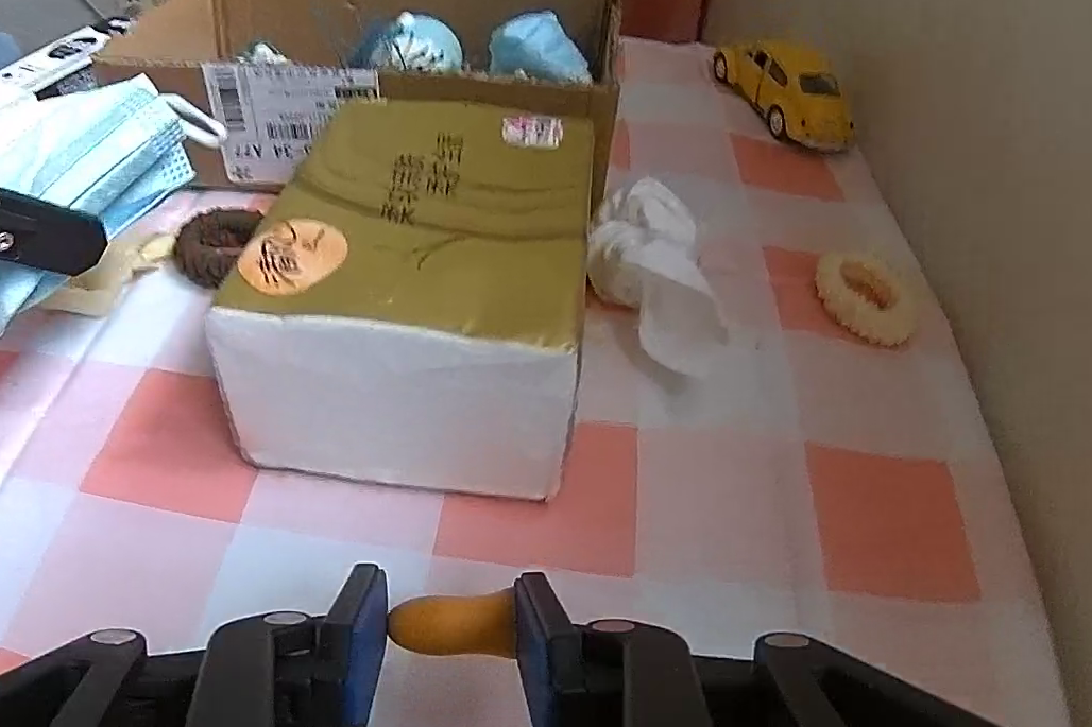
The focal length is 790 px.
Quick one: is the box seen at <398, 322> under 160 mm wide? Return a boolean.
True
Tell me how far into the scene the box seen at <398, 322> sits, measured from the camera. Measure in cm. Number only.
18.8
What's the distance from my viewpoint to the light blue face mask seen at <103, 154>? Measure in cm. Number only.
20.5
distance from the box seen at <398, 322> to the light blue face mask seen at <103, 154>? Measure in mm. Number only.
104
